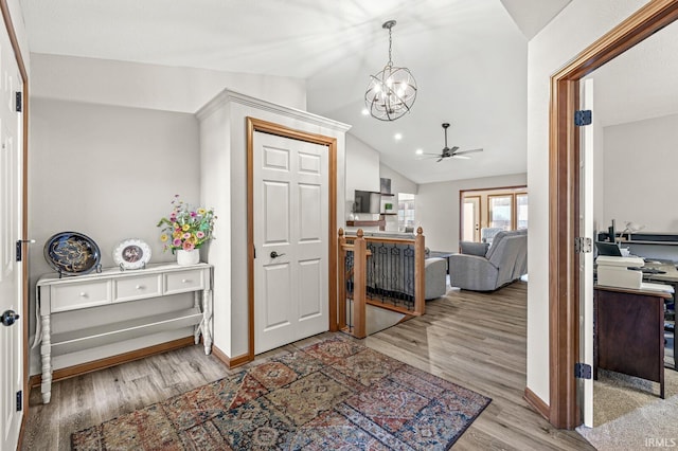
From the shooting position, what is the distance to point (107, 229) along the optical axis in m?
2.66

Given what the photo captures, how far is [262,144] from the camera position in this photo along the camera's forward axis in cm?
284

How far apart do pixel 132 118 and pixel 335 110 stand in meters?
3.98

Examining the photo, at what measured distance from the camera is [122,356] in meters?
2.71

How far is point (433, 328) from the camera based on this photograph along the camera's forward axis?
353 cm

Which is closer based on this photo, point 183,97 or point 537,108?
point 537,108

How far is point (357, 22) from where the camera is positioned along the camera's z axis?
2996 mm

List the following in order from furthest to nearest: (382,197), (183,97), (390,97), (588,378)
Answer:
(382,197) → (390,97) → (183,97) → (588,378)

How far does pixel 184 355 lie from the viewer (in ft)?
9.43

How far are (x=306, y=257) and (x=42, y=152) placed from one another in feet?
7.64

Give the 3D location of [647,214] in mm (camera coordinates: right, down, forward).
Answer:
(4663, -168, 4625)

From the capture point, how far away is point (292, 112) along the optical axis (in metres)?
3.00

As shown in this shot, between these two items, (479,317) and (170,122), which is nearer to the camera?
(170,122)

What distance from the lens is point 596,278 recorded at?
2.38 m

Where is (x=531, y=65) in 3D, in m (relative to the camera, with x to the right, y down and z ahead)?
(1.31, -1.09, 2.08)

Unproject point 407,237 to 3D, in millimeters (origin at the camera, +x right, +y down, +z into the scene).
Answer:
(977, 174, 4379)

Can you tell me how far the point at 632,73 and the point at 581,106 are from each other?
7.98 ft

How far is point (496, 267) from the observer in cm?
501

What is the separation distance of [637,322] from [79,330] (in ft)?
14.1

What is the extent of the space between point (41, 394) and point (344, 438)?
2.18 meters

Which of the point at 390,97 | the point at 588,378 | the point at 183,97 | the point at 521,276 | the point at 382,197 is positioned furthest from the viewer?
the point at 382,197

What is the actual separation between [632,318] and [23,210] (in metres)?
4.18

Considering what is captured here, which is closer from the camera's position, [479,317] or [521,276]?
[479,317]
